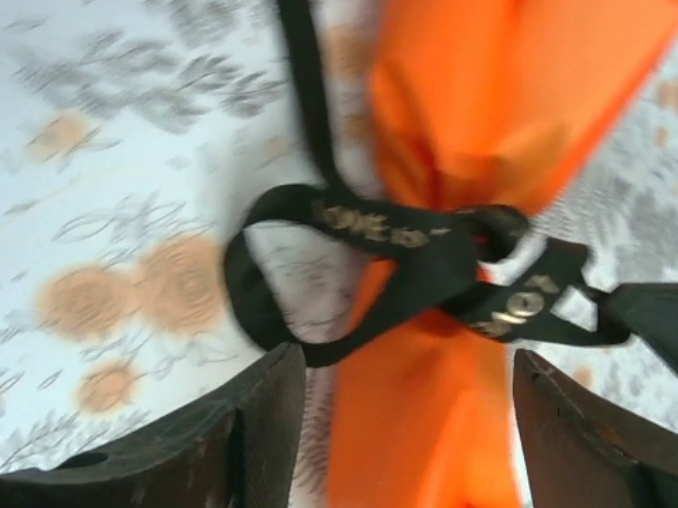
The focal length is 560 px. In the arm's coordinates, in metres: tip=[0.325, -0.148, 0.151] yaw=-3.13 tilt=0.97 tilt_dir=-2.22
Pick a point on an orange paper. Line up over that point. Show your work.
Orange paper: pixel (513, 54)
Spot straight below the gripper: (202, 291)
Gap right in the image ≈ 0.132 m
Gap up in the image ≈ 0.111 m
Image right, in the arm's axes = (cos(yaw), sin(yaw)) = (cos(-3.13), sin(-3.13)) = (-1.000, -0.012)
Image up, in the arm's axes = (-sin(yaw), cos(yaw)) = (0.012, -1.000)
Move = gap right * image right + gap up * image up = 0.132 * (-1.000, -0.012) + 0.111 * (0.012, -1.000) = (-0.131, -0.113) m
Goal = tip + move = (0.325, -0.148) + (-0.131, -0.113) = (0.194, -0.261) m
Length of the move = sqrt((-0.131)^2 + (-0.113)^2) = 0.173 m
Lined up before moving (within 0.02 m)? 0.173 >= 0.02, so no
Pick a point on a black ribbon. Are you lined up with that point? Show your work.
Black ribbon: pixel (434, 247)
Spot straight below the gripper: (202, 291)
Gap right in the image ≈ 0.068 m
Gap up in the image ≈ 0.021 m
Image right, in the arm's axes = (cos(yaw), sin(yaw)) = (cos(-3.13), sin(-3.13)) = (-1.000, -0.012)
Image up, in the arm's axes = (-sin(yaw), cos(yaw)) = (0.012, -1.000)
Move = gap right * image right + gap up * image up = 0.068 * (-1.000, -0.012) + 0.021 * (0.012, -1.000) = (-0.068, -0.022) m
Goal = tip + move = (0.325, -0.148) + (-0.068, -0.022) = (0.257, -0.170) m
Length of the move = sqrt((-0.068)^2 + (-0.022)^2) = 0.071 m
Lined up (within 0.02 m)? 0.071 >= 0.02, so no
